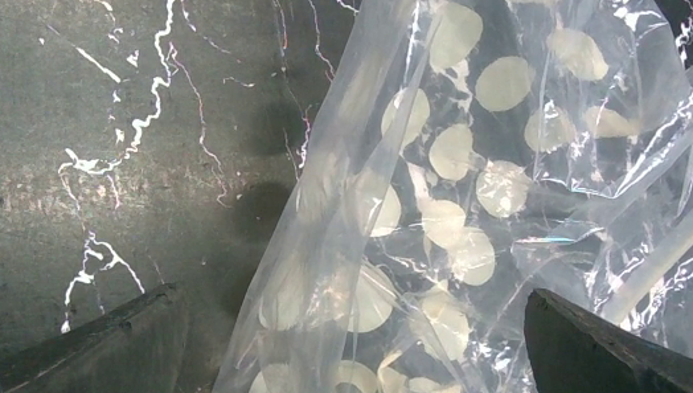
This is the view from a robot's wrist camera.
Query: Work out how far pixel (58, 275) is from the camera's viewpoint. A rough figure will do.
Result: 19cm
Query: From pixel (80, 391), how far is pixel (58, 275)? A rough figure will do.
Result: 11cm
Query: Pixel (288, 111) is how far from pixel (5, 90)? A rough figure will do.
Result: 10cm
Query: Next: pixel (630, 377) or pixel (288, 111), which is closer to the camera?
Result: pixel (630, 377)
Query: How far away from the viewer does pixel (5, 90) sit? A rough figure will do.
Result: 19cm
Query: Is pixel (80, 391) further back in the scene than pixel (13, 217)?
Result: no
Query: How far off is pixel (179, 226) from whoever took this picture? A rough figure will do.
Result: 21cm
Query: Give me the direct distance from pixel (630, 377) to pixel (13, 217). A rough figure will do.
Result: 18cm
